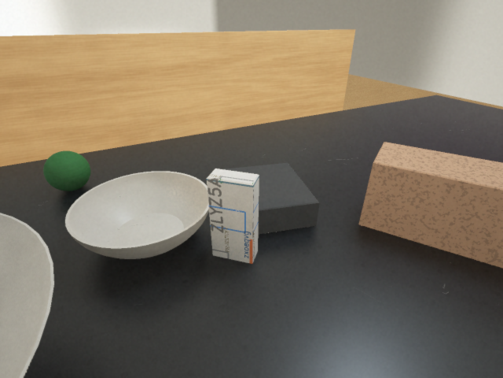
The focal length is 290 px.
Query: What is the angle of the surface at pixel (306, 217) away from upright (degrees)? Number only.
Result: 0
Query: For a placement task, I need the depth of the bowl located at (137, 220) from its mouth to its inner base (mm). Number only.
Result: 29
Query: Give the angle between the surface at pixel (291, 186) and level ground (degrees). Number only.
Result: 0
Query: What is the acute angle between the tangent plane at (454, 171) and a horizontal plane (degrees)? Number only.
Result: 0
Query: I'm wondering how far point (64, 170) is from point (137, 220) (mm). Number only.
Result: 91
